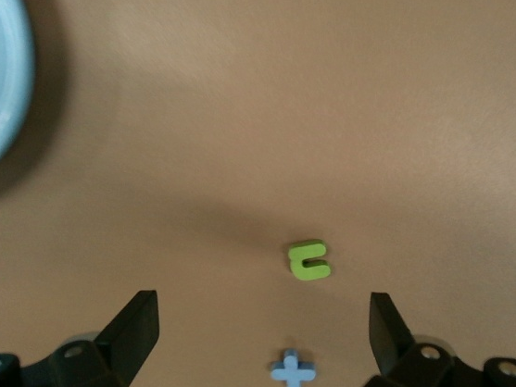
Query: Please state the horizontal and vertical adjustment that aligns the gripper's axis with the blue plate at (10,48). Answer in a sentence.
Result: It's 144mm left and 130mm up in the gripper's frame.
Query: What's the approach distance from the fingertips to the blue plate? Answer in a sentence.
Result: That'd be 46mm.
